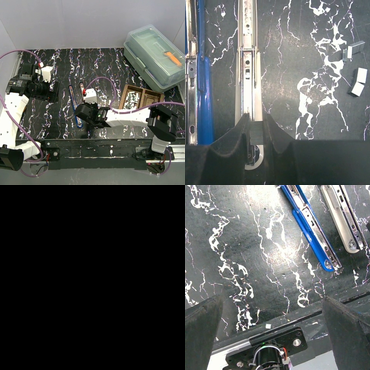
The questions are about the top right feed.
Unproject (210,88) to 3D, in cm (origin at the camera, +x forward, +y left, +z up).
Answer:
(21.1, 8.8, 0.6)

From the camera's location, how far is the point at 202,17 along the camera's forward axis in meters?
0.21

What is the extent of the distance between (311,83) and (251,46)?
0.305 feet

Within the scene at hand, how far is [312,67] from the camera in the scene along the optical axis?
0.23m

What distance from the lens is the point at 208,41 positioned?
0.727 ft

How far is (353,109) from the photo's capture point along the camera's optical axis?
236mm

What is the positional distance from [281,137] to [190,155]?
6.1cm

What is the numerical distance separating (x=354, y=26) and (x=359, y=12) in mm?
23

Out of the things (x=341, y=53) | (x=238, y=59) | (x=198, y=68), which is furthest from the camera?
(x=341, y=53)

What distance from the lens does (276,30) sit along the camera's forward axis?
235 mm

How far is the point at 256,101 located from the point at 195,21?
12.8 centimetres

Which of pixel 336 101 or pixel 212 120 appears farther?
pixel 336 101

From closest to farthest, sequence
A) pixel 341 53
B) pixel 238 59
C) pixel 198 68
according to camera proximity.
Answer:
1. pixel 198 68
2. pixel 238 59
3. pixel 341 53

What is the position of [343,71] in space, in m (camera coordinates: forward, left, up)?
(0.240, -0.090, 0.029)

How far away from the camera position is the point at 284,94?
0.743ft

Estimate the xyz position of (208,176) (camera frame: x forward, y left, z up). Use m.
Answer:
(0.038, 0.017, -0.020)

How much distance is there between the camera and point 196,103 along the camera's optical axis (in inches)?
7.31

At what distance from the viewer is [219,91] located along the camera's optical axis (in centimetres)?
21.6

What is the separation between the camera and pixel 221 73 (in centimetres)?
21.9

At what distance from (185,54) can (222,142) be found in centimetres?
15.3

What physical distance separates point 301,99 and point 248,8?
135mm

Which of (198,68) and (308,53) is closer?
(198,68)

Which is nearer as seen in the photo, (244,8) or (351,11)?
(244,8)
